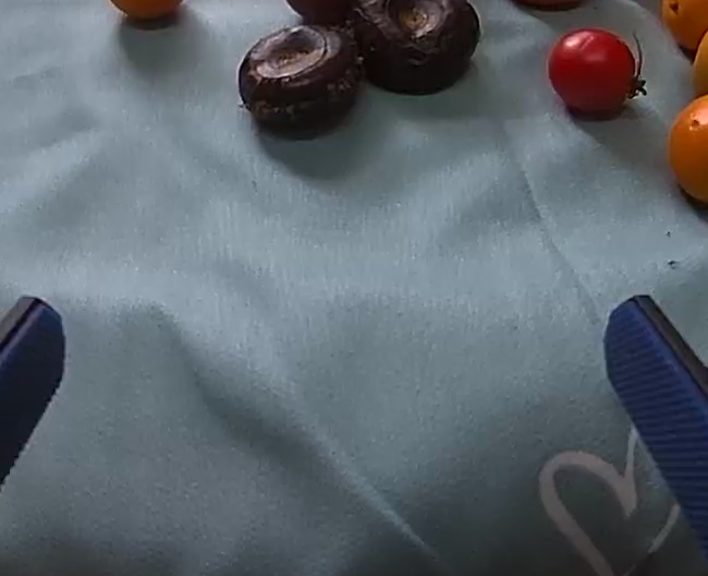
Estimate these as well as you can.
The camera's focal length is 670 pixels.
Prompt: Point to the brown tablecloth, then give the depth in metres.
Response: no brown tablecloth visible

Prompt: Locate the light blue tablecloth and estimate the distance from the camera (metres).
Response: (224, 268), 0.187 metres

